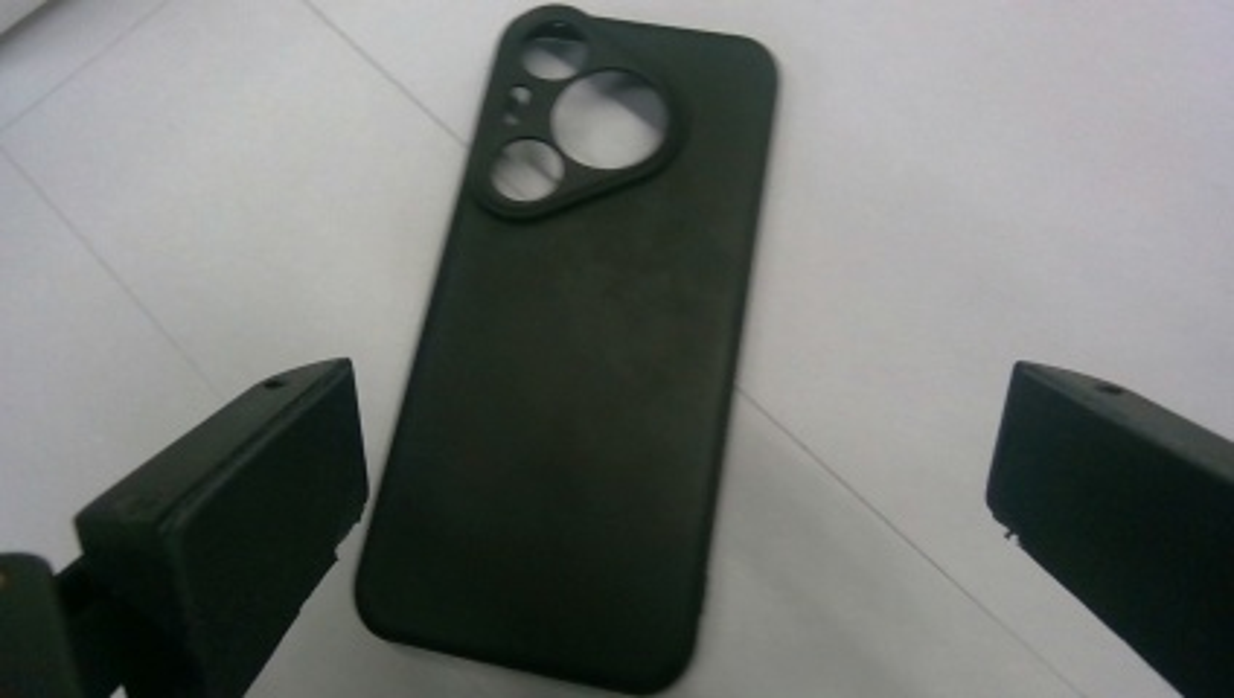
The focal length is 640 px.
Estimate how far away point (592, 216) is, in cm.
16.0
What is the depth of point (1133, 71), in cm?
17.2
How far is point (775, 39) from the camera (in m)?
0.18
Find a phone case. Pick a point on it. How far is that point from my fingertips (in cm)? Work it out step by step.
Where the fingertips would meet: at (666, 385), depth ≈ 11.2 cm
Phone case: at (534, 562), depth ≈ 14.3 cm
Ahead = object depth − fingertip depth = 14.3 − 11.2 = 3.1 cm
Right of the fingertips ≈ -2.7 cm
Down from the fingertips ≈ 4.2 cm
Straight-line distance = √(ahead² + right² + down²) = √(3.1² + (-2.7)² + 4.2²) = 5.9 cm
